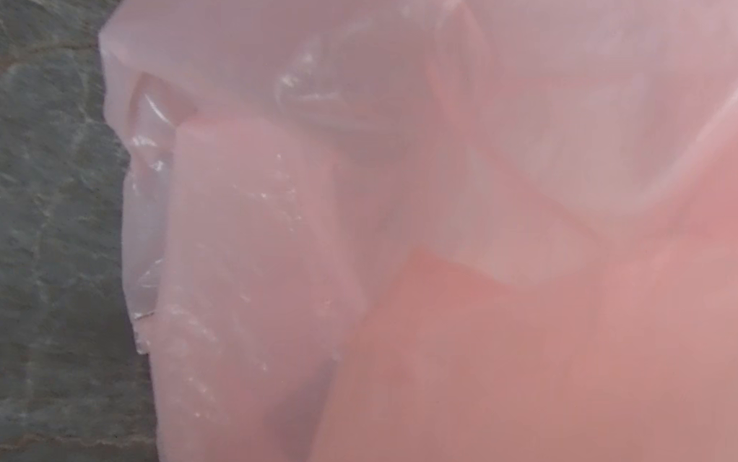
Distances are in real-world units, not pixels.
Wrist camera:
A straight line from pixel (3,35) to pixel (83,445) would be 98 millimeters long.
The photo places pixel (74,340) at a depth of 141 millimeters.
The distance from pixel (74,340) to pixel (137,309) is 15 millimeters.
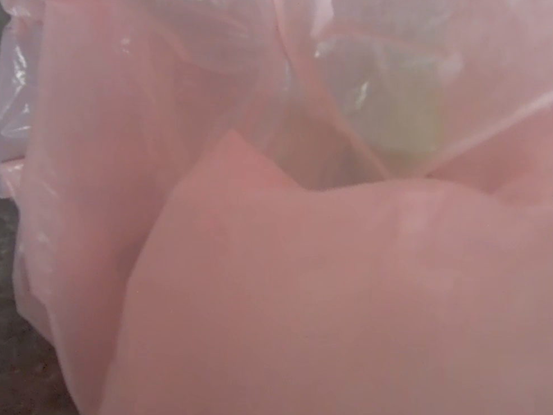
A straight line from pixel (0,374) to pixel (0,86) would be 75 millimeters long.
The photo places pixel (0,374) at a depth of 99 millimeters.
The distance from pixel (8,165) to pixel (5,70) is 26 millimeters.
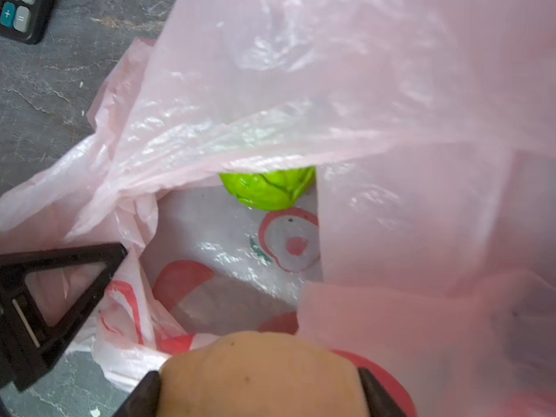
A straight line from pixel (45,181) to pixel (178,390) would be 117 millimeters long.
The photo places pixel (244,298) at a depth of 222 millimeters.
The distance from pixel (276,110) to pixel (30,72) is 343 millimeters.
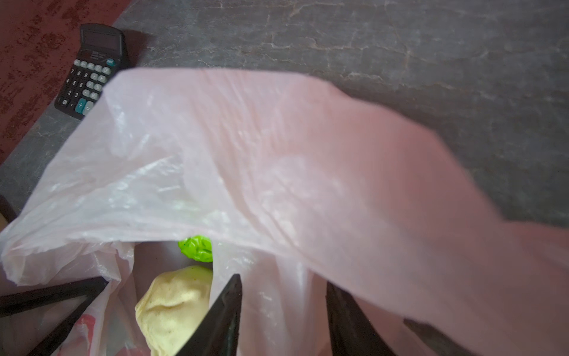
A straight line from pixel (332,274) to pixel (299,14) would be 313 millimeters long.
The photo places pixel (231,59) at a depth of 289 millimeters.
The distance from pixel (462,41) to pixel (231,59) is 275 millimeters.
